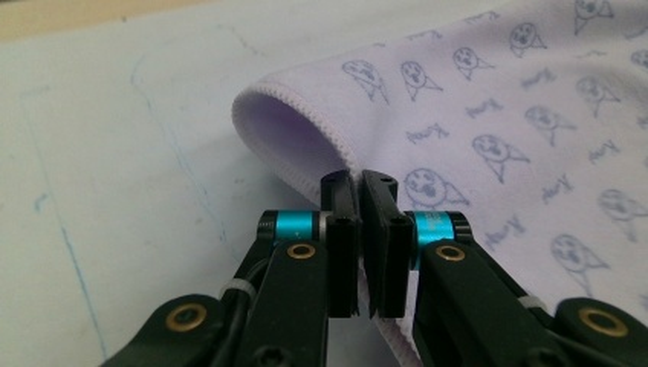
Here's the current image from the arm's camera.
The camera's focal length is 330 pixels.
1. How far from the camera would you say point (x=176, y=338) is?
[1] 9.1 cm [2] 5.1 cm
[2] 5.1 cm
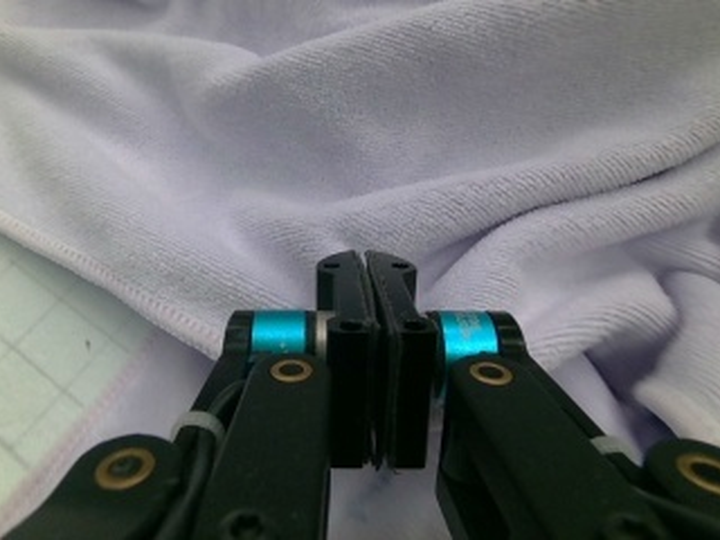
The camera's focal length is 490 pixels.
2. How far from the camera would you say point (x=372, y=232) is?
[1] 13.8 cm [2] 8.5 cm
[1] 13.8 cm
